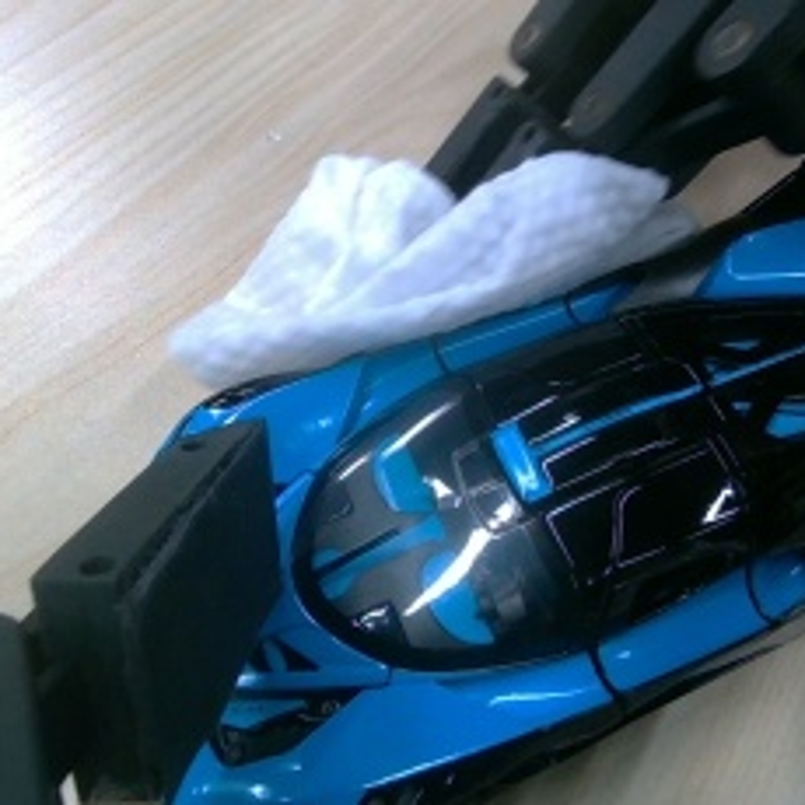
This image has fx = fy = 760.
Does the car need to move down or up in the image so that it reaches the white wipe?
=> up
Which side of the image would the white wipe move toward on its way to the car, the left or the right?
=> right
